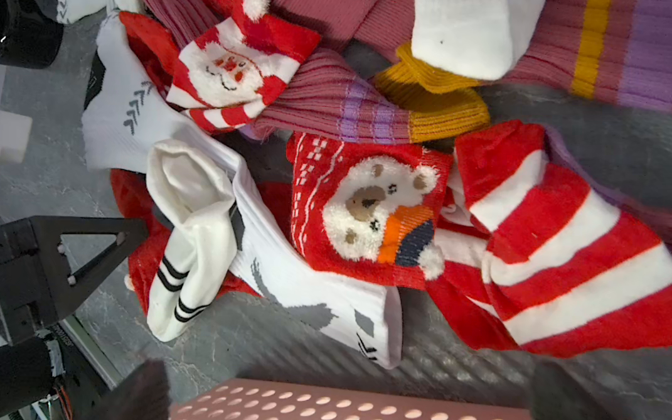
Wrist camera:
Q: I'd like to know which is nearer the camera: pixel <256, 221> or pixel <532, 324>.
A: pixel <532, 324>
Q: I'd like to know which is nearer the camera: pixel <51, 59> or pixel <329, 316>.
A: pixel <329, 316>
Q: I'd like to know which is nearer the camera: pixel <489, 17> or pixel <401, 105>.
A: pixel <489, 17>
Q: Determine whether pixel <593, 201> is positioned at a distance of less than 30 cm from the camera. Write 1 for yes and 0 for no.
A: 1
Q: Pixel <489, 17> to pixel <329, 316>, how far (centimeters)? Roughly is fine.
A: About 18 cm apart.
